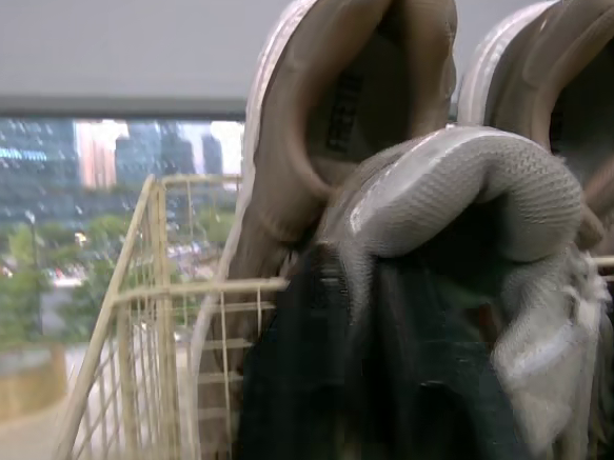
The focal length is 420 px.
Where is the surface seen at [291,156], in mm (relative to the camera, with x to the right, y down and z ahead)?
(-5, -24, 137)

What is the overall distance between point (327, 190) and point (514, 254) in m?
0.062

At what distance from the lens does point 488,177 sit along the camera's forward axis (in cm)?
7.7

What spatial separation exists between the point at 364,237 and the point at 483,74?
147 mm

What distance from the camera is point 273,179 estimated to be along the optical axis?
13.9 centimetres

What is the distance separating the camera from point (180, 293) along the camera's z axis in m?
0.140

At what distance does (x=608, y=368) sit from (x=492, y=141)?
0.112 metres

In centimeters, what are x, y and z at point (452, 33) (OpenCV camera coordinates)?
(5.0, -6.7, 13.9)

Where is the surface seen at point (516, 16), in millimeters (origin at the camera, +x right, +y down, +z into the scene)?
(106, -108, 204)

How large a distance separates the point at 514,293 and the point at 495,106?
0.110 metres

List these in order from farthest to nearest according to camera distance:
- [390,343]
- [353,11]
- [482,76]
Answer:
[482,76] > [353,11] > [390,343]

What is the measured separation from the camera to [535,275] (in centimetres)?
8.8

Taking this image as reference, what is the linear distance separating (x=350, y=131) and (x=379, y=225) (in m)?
0.085

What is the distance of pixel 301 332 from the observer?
67 mm

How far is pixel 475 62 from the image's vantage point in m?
0.197

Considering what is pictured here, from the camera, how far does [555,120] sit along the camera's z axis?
6.64 inches

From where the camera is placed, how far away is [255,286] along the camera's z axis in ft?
0.450

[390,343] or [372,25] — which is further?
[372,25]

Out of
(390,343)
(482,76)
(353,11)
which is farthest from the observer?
(482,76)

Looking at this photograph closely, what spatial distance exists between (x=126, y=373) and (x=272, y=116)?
0.101 meters

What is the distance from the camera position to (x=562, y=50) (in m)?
0.154

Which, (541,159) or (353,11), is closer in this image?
(541,159)

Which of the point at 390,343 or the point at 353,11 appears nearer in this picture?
the point at 390,343
